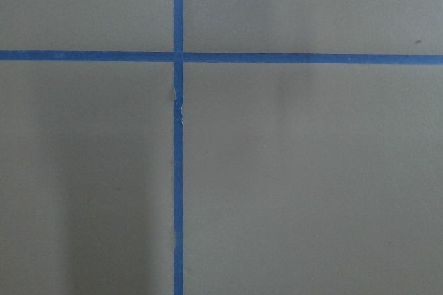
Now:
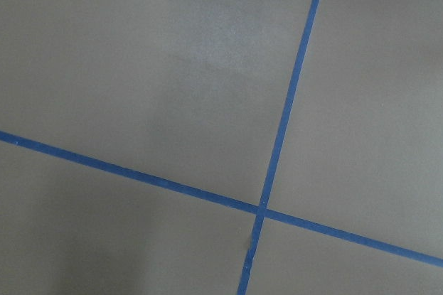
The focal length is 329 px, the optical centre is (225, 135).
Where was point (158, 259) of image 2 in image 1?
[81, 134]
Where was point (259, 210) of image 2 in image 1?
[175, 56]
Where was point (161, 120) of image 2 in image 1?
out of view
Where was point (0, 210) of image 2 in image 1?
out of view
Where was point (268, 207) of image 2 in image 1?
[184, 50]
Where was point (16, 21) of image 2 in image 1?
out of view
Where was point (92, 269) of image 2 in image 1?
[17, 160]
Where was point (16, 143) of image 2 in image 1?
out of view
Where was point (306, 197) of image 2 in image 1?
[226, 27]
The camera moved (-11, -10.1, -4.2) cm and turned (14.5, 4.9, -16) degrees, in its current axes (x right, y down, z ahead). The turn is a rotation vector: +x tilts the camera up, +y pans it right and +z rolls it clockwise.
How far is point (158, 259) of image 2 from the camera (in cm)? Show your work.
In image 1: (81, 134)
Lens distortion: small
Corrected for the turn = (81, 134) rotated by (-14.5, -4.9, 16) degrees = (38, 173)
Parallax in x = 38 - 158 = -120 px
Pixels from centre = 38 - 225 = -187 px
Depth = (focal length * move right - pixels from centre * move ahead) / parallax = (329 * (-11) - (-187) * (-4.2)) / (-120) = (-3619 - 785.4) / (-120) = -4404.4 / (-120) = 36.7 cm
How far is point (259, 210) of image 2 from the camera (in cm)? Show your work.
In image 1: (175, 56)
Lens distortion: small
Corrected for the turn = (175, 56) rotated by (-14.5, -4.9, 16) degrees = (160, 125)
Parallax in x = 160 - 259 = -99 px
Pixels from centre = 160 - 225 = -65 px
Depth = (focal length * move right - pixels from centre * move ahead) / parallax = (329 * (-11) - (-65) * (-4.2)) / (-99) = (-3619 - 273) / (-99) = -3892 / (-99) = 39.3 cm
